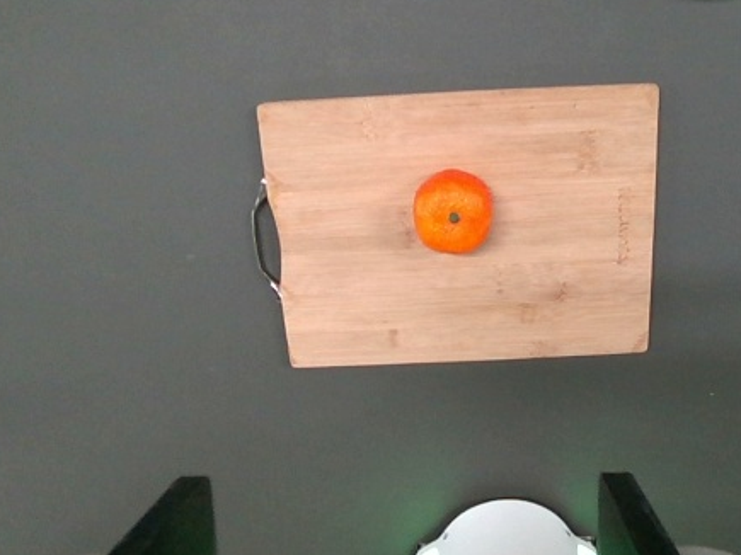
Q1. How far must the jaws travel forward to reach the level of the orange, in centimetres? Round it.
A1. 35 centimeters

Q2. Is the orange rightward of where the gripper currently is? Write 1 for yes and 0 for no.
A2. 1

Q3. In the image from the wrist camera, what shift lines the gripper up on the cutting board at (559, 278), in centimetres? Round it.
A3. 11 centimeters to the right, then 2 centimeters up

Q4. How far does the camera sit from the cutting board, in centimetres? Round it.
A4. 58 centimeters

